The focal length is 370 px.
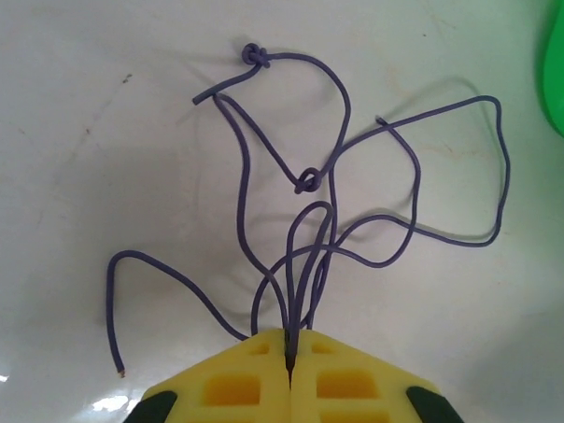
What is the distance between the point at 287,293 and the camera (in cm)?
12.3

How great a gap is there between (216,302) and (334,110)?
0.074 meters

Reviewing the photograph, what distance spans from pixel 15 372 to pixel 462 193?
6.39 inches

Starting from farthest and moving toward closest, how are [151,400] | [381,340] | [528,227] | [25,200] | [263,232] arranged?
[528,227]
[381,340]
[263,232]
[25,200]
[151,400]

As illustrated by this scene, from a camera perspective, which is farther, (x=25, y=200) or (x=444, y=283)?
(x=444, y=283)

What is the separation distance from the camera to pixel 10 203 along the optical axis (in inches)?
3.63

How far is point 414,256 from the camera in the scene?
0.143 meters

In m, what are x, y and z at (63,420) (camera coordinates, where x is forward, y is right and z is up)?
(0.101, -0.060, -0.058)

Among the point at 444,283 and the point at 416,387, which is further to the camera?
the point at 444,283

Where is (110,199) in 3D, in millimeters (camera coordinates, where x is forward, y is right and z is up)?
(101, -47, 3)

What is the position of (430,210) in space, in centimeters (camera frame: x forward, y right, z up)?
(14.5, 5.9, 0.0)

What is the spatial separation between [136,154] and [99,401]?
0.071 meters

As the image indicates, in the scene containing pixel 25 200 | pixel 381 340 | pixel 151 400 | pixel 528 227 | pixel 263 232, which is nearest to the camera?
pixel 151 400

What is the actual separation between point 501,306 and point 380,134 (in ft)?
0.335

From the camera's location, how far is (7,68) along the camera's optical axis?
90 mm

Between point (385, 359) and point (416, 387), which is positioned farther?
point (385, 359)

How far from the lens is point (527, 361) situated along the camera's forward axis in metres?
0.176

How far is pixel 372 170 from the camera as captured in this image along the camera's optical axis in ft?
0.435

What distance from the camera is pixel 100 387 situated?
10.4 cm

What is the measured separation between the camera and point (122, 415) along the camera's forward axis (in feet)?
0.349

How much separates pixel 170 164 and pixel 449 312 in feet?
0.414

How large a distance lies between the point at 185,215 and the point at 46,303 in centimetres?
4.3

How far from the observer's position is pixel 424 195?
14.3 cm
